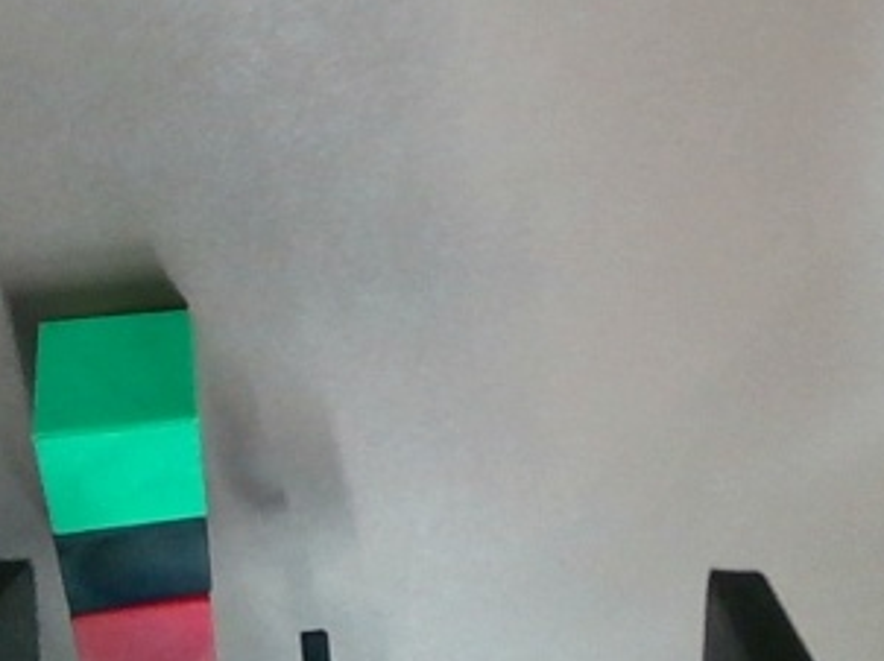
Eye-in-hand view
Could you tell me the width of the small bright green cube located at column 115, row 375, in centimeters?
Approx. 3.2 cm
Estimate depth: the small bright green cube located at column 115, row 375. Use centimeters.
Approx. 23.8 cm
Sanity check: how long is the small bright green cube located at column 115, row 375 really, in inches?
Approx. 1.8 in
